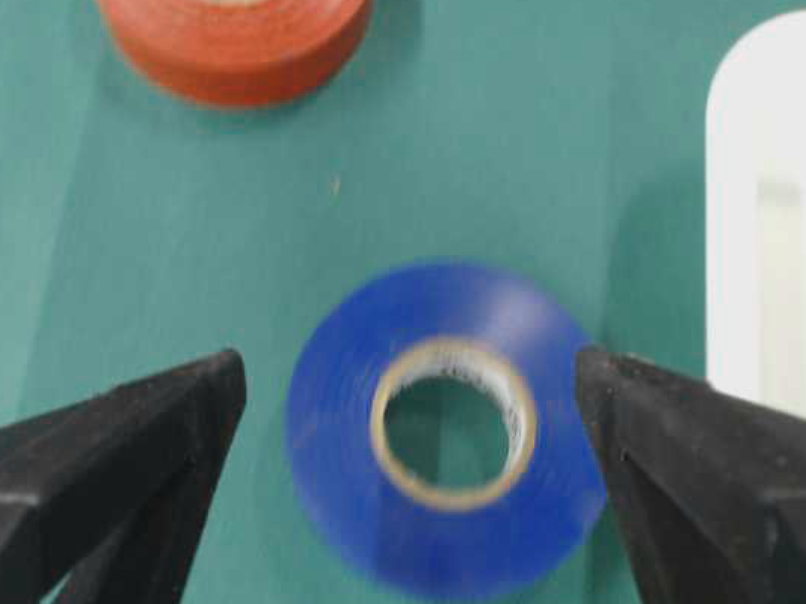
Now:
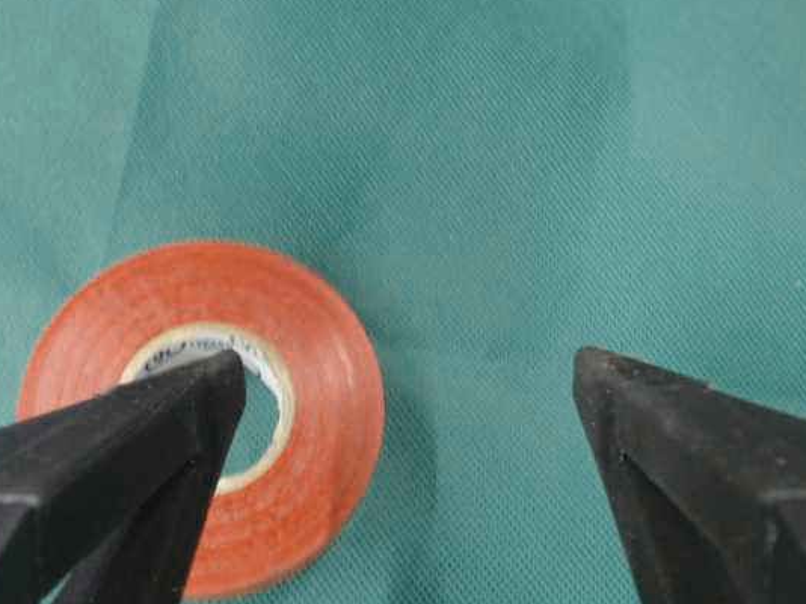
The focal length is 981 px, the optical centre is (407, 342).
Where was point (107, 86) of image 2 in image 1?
out of view
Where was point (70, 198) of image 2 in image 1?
out of view
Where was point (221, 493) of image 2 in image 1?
[251, 1]
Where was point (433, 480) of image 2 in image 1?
[424, 51]
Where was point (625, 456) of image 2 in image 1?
on the gripper
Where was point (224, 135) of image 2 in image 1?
out of view
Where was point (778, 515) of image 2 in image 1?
on the gripper
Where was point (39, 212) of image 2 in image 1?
out of view
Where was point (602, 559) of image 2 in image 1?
[561, 109]
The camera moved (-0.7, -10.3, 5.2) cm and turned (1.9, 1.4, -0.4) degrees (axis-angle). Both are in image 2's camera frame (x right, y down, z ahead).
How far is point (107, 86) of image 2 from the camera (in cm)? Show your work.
Match in image 1: out of view, so can't triangulate
Depth by eye ≈ 24.6 cm
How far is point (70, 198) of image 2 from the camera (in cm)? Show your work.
Match in image 1: out of view, so can't triangulate
Depth by eye ≈ 23.4 cm
